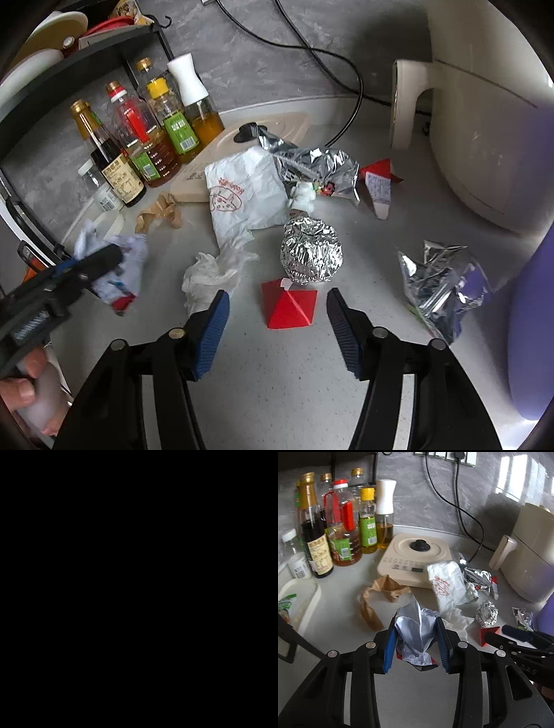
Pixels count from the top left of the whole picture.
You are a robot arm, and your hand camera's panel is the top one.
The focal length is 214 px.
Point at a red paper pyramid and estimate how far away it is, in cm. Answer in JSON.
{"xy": [289, 304], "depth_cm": 12.9}
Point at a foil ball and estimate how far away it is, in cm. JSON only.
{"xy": [312, 253], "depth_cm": 14.4}
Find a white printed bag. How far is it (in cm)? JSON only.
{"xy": [242, 194], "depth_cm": 20.8}
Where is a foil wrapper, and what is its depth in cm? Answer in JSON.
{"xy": [443, 287], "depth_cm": 8.7}
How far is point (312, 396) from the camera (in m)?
0.11
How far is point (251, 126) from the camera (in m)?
0.29
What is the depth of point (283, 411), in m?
0.10
